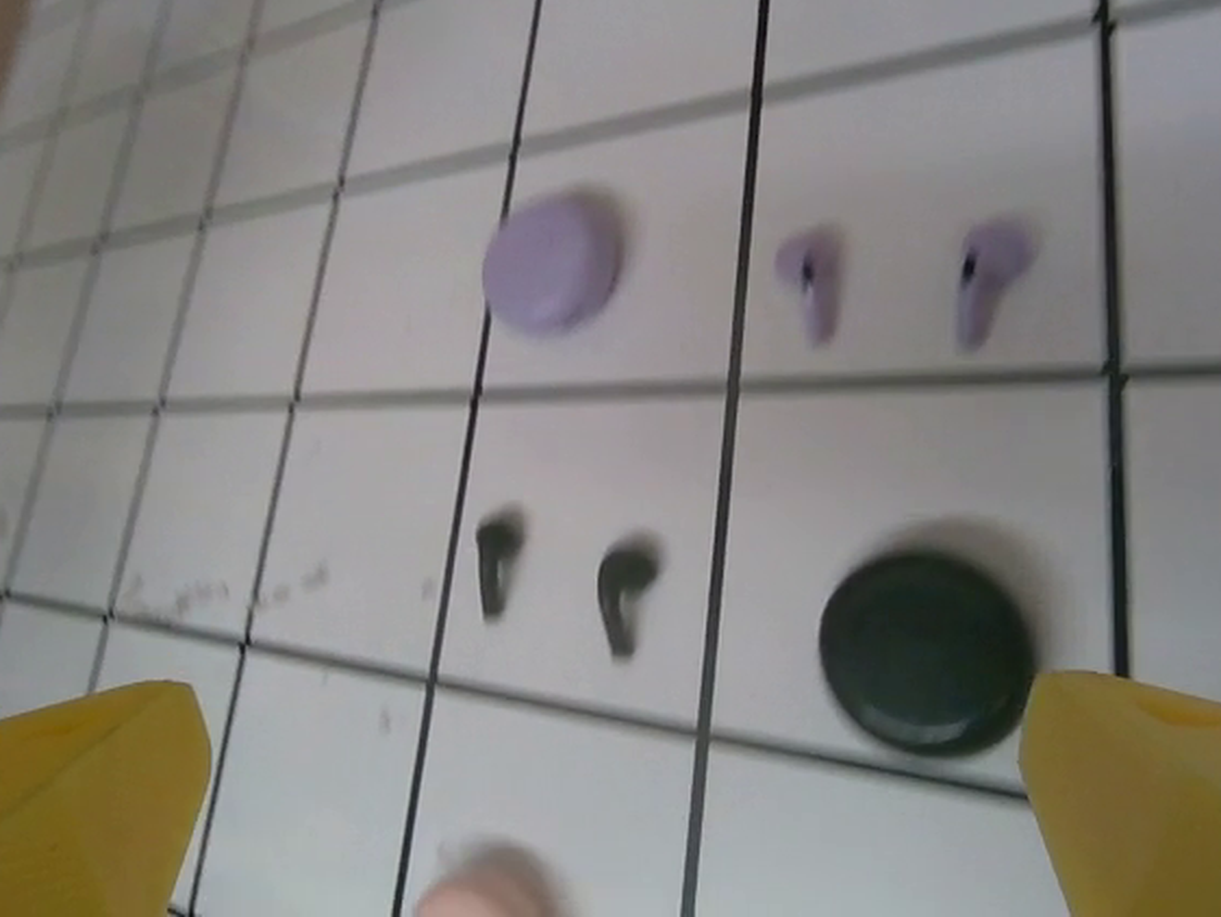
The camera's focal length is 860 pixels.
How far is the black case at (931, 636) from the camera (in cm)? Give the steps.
Physical span ~ 4.6 cm
Opposite edges: (894, 748), (957, 559)
Span in the image = sqrt((957 - 894)**2 + (748 - 559)**2) = 199 px
Distance from the camera = focal length * physical span / span in the image = 860 * 4.6 / 199 = 19.9 cm
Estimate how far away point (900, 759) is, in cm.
20.9
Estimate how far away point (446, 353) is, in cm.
32.6
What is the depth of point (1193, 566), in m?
0.19
